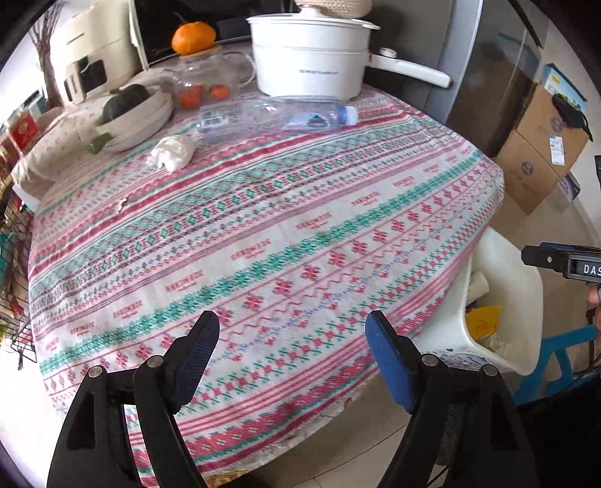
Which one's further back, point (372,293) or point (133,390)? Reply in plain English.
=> Point (372,293) is the farther one.
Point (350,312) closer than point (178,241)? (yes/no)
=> Yes.
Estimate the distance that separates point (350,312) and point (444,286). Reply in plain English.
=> Around 11.1 cm, point to point.
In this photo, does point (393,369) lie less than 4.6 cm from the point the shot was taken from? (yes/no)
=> No.
